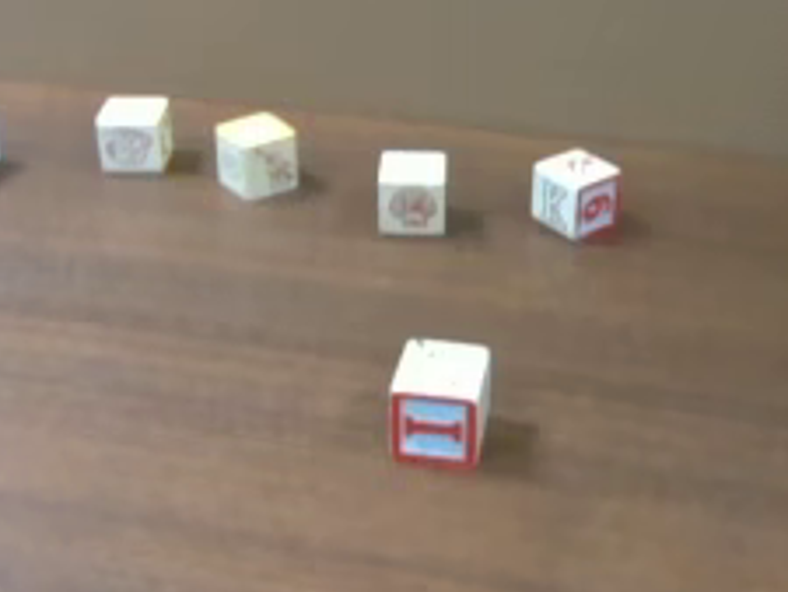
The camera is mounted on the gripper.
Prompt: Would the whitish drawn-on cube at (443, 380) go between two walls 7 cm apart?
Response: Yes

